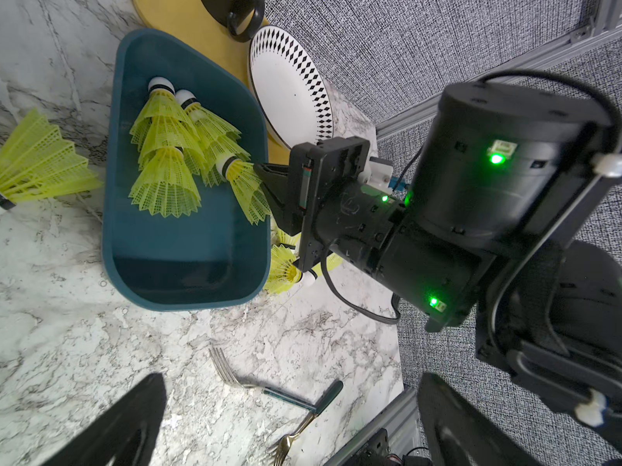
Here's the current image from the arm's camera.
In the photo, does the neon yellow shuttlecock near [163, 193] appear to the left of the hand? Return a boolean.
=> true
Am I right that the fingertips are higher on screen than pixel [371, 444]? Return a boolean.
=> true
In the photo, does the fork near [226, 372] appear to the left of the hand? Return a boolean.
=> true
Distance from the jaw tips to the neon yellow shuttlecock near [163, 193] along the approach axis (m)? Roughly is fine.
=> 0.18 meters
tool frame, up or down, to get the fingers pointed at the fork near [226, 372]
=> down
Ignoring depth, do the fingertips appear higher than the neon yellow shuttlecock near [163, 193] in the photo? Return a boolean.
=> false
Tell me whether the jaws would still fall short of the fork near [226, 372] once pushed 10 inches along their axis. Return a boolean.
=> false
